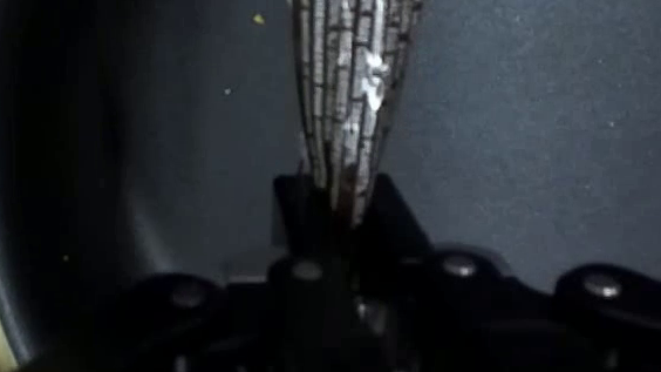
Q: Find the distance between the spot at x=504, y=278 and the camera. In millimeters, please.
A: 137
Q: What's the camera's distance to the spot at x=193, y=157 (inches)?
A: 9.4
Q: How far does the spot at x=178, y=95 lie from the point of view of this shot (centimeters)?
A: 23.0
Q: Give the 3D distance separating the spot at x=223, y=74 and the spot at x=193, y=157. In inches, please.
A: 1.0
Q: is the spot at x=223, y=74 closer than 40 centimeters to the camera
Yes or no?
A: Yes
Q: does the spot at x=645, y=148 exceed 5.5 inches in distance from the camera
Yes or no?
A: Yes
